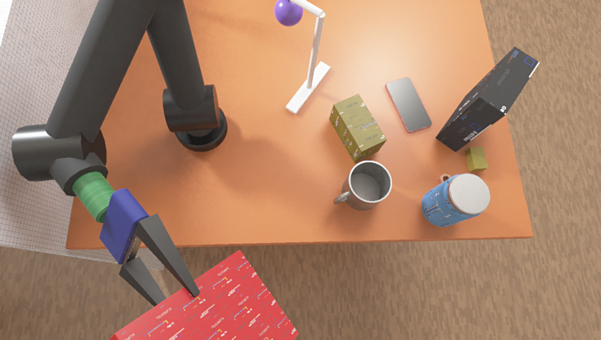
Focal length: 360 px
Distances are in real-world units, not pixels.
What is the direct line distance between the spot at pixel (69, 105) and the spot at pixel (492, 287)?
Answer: 159.0cm
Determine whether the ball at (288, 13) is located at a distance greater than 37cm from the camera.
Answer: yes
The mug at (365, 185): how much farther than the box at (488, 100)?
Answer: 13.8cm
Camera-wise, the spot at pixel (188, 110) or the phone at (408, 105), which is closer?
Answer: the spot at pixel (188, 110)
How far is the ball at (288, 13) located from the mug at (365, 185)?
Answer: 40.4cm
